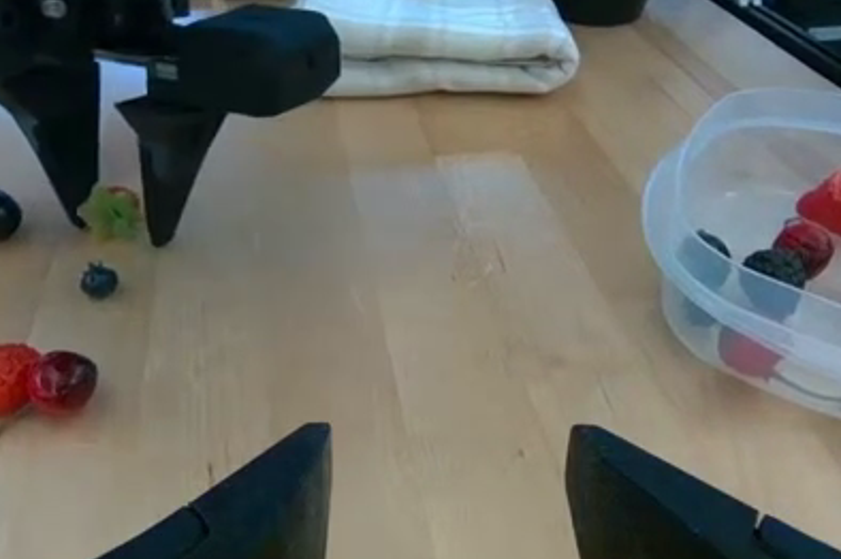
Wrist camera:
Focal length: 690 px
Prompt: Teleop here, how wide is the red cherry located at column 65, row 376 so I can set the jaws?
Response: 22 mm.

Prompt: Measure how far the blackberry located at column 765, row 293 and the red cherry located at column 65, row 376 are from each other.
Response: 231 mm.

Prompt: What's the camera's distance to the red cherry located at column 65, row 376?
Response: 233 mm.

